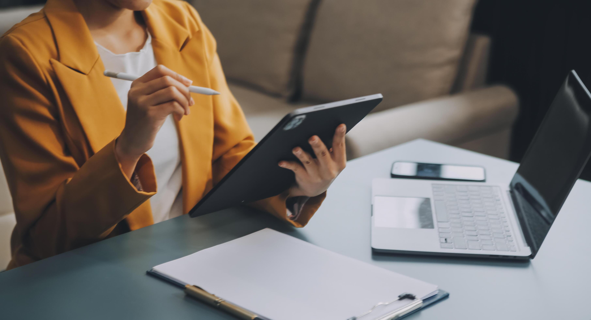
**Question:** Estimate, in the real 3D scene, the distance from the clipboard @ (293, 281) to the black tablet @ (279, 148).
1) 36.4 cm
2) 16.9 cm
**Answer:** 2

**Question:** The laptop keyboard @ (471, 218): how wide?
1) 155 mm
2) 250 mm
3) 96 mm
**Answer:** 3

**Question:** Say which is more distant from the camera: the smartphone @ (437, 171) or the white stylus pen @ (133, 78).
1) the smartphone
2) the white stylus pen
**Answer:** 1

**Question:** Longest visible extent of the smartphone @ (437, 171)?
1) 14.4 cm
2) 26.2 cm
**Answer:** 1

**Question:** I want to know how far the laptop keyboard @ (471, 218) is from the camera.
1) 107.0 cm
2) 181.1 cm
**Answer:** 1

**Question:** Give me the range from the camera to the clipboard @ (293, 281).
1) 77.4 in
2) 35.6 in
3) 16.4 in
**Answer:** 2

